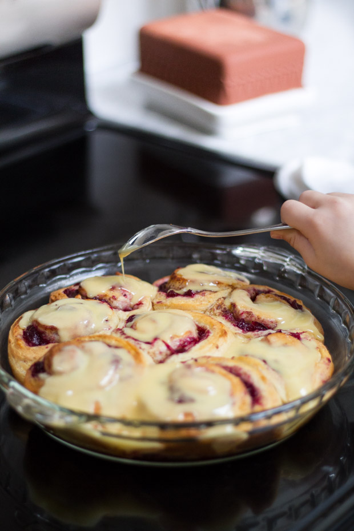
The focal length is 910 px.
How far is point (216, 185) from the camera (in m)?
0.962
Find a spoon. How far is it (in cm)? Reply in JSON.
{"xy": [173, 230], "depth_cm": 70.4}
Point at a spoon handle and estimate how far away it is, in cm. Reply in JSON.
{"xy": [238, 232], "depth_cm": 70.0}
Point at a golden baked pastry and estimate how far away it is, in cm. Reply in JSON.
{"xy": [171, 357], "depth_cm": 59.4}
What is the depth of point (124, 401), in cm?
54.9
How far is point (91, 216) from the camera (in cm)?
89.1
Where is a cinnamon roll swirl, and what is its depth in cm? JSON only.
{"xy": [90, 374], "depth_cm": 55.8}
